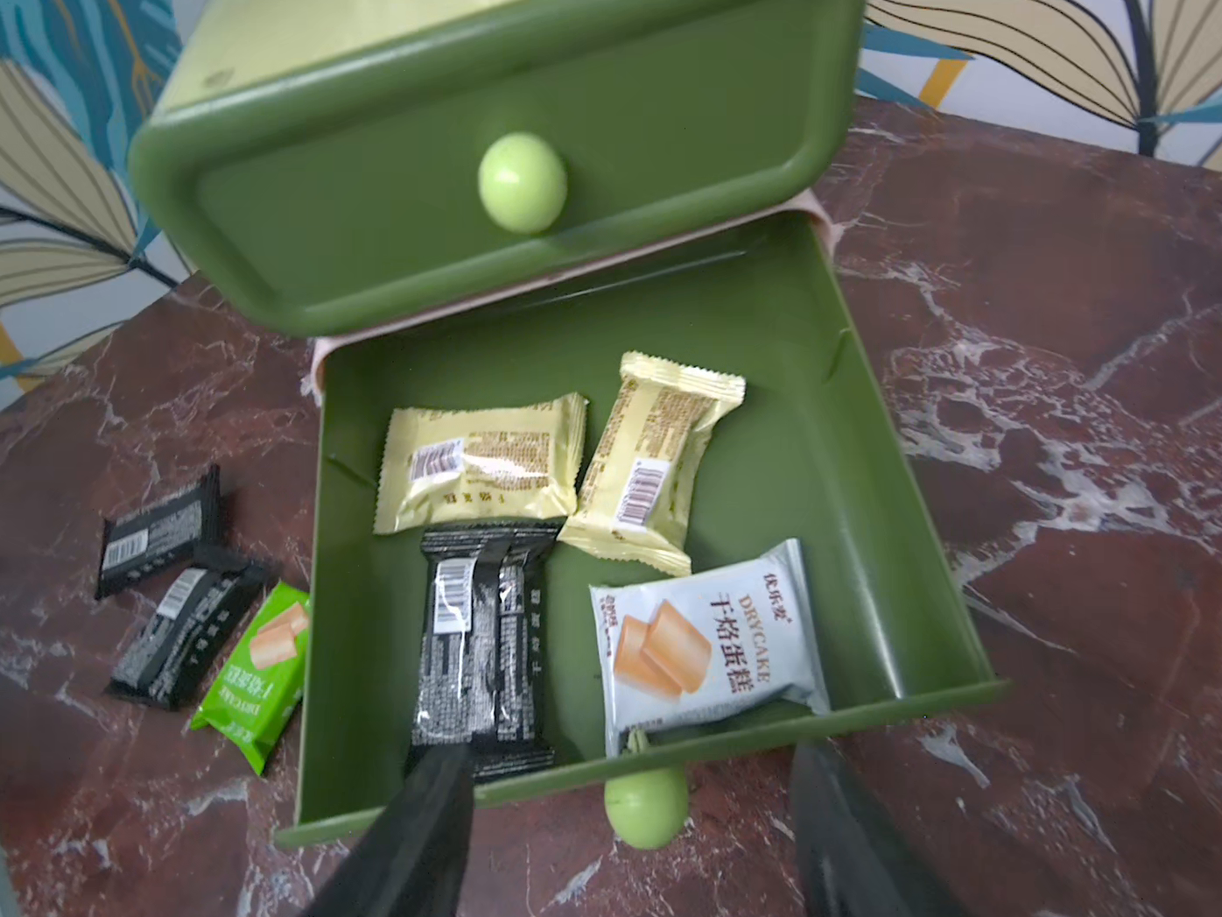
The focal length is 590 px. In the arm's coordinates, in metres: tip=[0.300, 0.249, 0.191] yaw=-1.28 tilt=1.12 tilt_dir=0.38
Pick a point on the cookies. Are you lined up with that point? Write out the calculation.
Cookies: at (480, 468)
Going straight down, the gripper lands at: (704, 861)
Offset right in the picture ≈ -0.074 m
Offset up in the picture ≈ 0.115 m
Picture right, in the arm's axes = (cos(yaw), sin(yaw)) = (cos(-1.28), sin(-1.28)) = (0.287, -0.958)
Picture up, in the arm's axes = (-sin(yaw), cos(yaw)) = (0.958, 0.287)
Move = offset right × picture right + offset up × picture up = -0.074 × (0.287, -0.958) + 0.115 × (0.958, 0.287) = (0.089, 0.104) m
New position = tip + move = (0.300, 0.249) + (0.089, 0.104) = (0.389, 0.353) m
Distance to move = √(0.089² + 0.104²) = 0.137 m
Lined up (within 0.02 m)? 0.137 ≥ 0.02, so no
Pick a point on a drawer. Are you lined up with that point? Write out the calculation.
Drawer: at (846, 431)
Going straight down, the gripper lands at: (704, 861)
Offset right in the picture ≈ 0.069 m
Offset up in the picture ≈ 0.126 m
Picture right, in the arm's axes = (cos(yaw), sin(yaw)) = (cos(-1.28), sin(-1.28)) = (0.287, -0.958)
Picture up, in the arm's axes = (-sin(yaw), cos(yaw)) = (0.958, 0.287)
Move = offset right × picture right + offset up × picture up = 0.069 × (0.287, -0.958) + 0.126 × (0.958, 0.287) = (0.141, -0.030) m
New position = tip + move = (0.300, 0.249) + (0.141, -0.030) = (0.441, 0.219) m
Distance to move = √(0.141² + (-0.030)²) = 0.144 m
Lined up (within 0.02 m)? 0.144 ≥ 0.02, so no
